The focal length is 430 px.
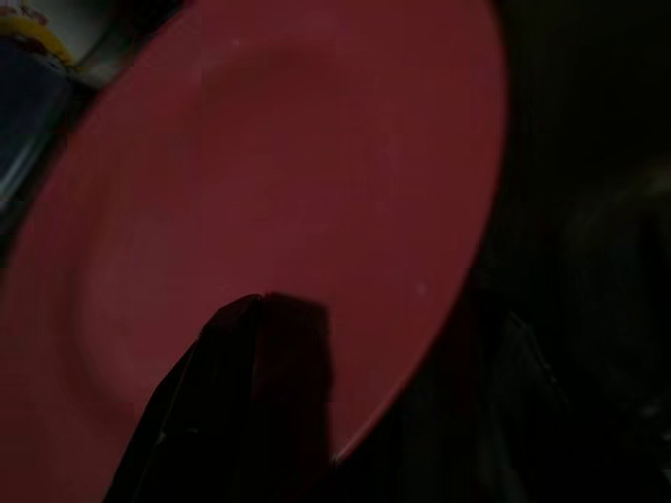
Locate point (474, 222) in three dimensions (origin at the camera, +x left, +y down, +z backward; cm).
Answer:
(-3.1, -0.5, -9.4)

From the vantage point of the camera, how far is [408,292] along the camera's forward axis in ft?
0.347

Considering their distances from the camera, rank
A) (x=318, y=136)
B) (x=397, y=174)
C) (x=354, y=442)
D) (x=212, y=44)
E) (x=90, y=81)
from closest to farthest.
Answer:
(x=354, y=442) < (x=397, y=174) < (x=318, y=136) < (x=212, y=44) < (x=90, y=81)

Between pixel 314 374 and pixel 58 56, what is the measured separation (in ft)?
1.132

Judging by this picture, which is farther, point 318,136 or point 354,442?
point 318,136

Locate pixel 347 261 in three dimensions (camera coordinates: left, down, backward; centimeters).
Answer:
(-0.3, 0.5, -10.6)

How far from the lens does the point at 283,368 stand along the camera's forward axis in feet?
0.328

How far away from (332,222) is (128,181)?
0.138m

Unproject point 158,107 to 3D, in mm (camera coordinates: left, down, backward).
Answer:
(87, -66, -207)

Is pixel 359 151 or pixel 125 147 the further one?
pixel 125 147

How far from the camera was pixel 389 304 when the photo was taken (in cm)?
10.5

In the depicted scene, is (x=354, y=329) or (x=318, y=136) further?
(x=318, y=136)

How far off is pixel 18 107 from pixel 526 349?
0.396 m

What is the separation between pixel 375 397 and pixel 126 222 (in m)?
0.153

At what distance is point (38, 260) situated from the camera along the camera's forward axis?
195 millimetres

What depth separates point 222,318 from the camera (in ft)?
0.330

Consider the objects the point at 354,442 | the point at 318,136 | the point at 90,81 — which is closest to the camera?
the point at 354,442

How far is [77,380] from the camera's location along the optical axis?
0.161 m

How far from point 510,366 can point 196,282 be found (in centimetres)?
10.8

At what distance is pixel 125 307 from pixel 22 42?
0.261 metres

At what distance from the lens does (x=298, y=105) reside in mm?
150

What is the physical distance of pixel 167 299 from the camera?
0.529ft

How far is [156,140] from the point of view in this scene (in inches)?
8.05
